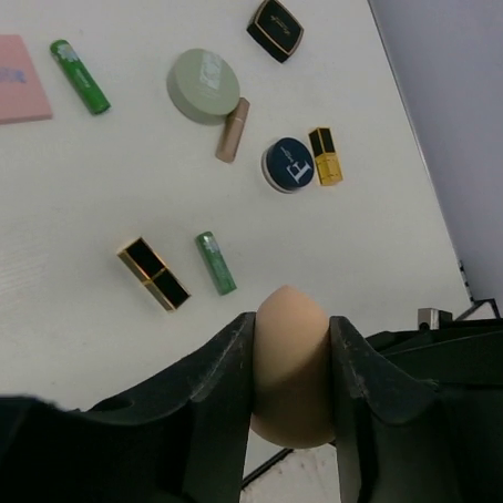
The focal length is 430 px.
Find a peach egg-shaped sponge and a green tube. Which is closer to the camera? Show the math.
Peach egg-shaped sponge: pixel (290, 416), depth ≈ 12.4 cm
Green tube: pixel (89, 91), depth ≈ 40.0 cm
Compare the depths: 12.4 < 40.0
Closer to the camera: peach egg-shaped sponge
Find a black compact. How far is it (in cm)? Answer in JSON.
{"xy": [276, 30], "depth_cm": 55.2}
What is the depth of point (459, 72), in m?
0.708
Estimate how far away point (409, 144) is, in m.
0.717
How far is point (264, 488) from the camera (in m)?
0.461
